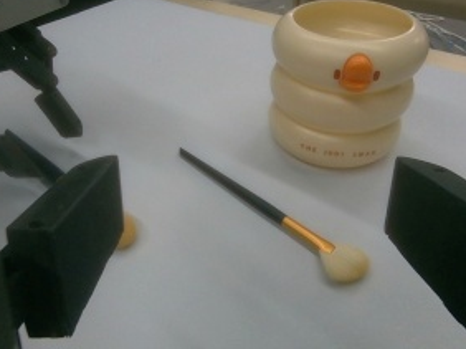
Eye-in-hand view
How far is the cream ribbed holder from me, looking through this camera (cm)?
roughly 21.2 cm
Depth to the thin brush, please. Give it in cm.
roughly 20.0 cm
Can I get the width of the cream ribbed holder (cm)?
roughly 9.4 cm
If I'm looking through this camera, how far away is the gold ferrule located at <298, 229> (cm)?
roughly 22.1 cm
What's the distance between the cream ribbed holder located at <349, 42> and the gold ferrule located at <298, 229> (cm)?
roughly 11.7 cm
